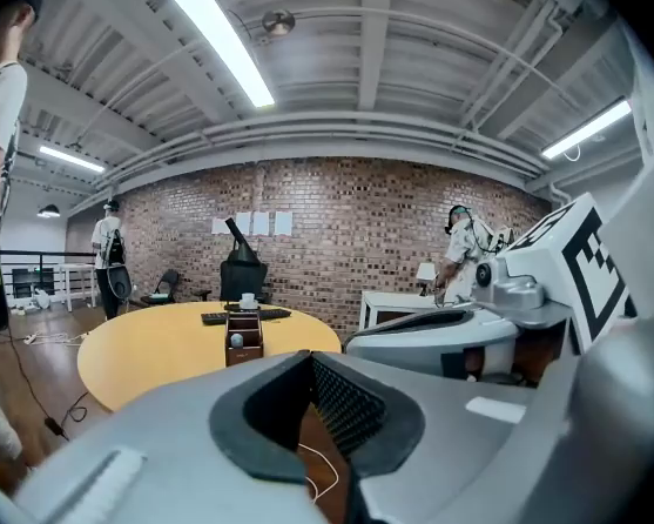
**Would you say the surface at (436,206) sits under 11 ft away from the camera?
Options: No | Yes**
Yes

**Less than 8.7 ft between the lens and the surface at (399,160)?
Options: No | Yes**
Yes

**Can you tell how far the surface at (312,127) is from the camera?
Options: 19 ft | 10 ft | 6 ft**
6 ft

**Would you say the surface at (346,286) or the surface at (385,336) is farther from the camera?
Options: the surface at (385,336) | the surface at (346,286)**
the surface at (346,286)

